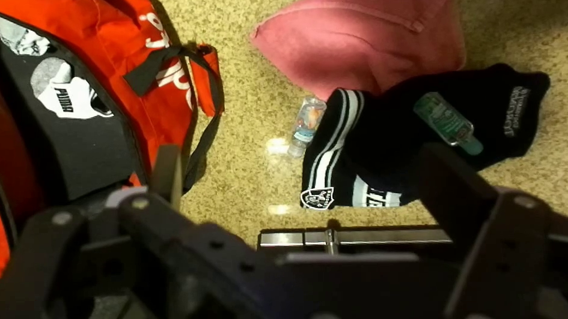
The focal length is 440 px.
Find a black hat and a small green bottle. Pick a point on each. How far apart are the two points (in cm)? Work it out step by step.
Black hat: pixel (392, 138), depth ~ 62.2 cm
Small green bottle: pixel (446, 117), depth ~ 58.8 cm
Difference in the image plane ~ 6.6 cm
Depth difference = 62.2 - 58.8 = 3.4 cm
Straight-line distance = sqrt(difference in the image plane**2 + depth difference**2) = sqrt(6.6**2 + 3.4**2) = 7.4 cm
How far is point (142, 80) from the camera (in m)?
0.552
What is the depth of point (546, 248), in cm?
9.2
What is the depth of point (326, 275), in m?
0.092
